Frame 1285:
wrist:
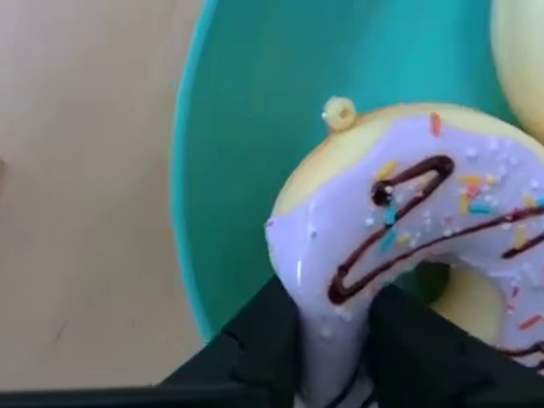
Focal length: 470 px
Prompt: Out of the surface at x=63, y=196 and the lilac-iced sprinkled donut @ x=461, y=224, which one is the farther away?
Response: surface at x=63, y=196

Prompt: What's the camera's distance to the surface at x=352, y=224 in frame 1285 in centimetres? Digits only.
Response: 8.3

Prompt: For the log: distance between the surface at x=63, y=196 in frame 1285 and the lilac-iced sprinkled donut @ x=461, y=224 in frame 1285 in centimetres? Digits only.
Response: 9.1

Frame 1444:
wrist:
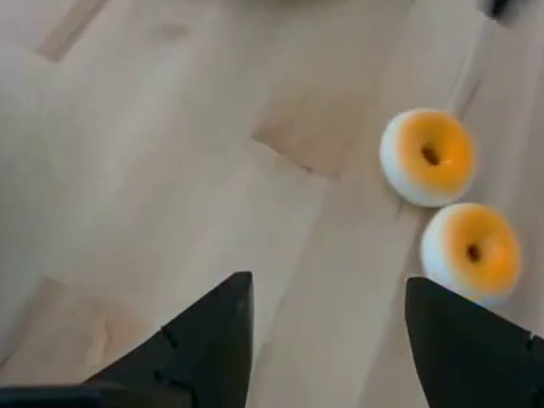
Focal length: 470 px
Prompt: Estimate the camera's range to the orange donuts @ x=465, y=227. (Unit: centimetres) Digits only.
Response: 19.4

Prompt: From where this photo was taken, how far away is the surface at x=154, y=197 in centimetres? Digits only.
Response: 17.6

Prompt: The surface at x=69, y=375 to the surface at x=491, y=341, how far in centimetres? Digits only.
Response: 13.2

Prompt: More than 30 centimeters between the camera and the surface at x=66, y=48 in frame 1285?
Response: No

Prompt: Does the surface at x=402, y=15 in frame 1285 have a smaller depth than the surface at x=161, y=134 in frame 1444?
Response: Yes

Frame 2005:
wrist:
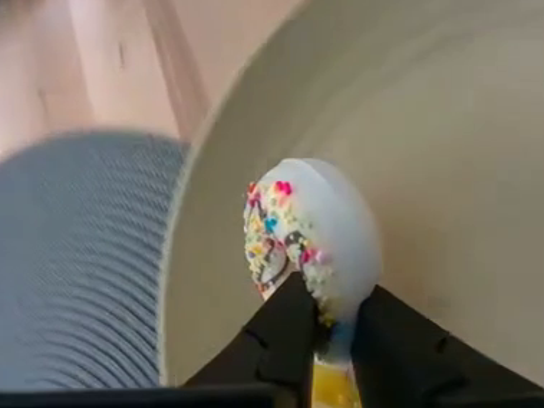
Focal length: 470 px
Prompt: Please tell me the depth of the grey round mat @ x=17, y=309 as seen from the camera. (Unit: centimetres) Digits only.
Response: 22.7

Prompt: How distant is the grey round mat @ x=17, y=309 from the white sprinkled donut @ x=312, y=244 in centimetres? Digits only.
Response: 19.3

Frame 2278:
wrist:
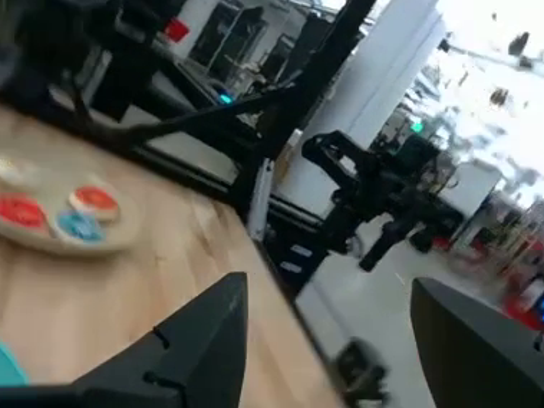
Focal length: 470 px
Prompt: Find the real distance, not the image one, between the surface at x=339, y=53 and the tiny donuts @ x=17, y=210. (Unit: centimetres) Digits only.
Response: 51.6

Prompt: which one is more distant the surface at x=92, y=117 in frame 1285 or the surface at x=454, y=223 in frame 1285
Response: surface at x=92, y=117 in frame 1285

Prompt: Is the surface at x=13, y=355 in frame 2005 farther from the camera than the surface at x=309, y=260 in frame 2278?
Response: No

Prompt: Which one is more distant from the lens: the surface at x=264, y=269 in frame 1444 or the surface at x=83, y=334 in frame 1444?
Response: surface at x=264, y=269 in frame 1444

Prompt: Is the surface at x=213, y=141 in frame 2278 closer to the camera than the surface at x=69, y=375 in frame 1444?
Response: No

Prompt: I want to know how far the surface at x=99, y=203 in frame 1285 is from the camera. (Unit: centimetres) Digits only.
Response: 11.5

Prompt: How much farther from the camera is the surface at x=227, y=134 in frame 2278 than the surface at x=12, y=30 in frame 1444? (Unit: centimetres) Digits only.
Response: 64.6

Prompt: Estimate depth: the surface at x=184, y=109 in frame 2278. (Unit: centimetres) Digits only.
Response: 106.7

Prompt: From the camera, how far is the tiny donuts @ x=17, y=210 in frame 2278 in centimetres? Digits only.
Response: 38.8

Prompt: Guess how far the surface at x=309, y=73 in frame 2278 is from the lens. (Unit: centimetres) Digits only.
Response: 73.5

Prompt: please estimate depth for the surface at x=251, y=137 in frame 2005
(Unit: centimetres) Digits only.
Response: 13.2

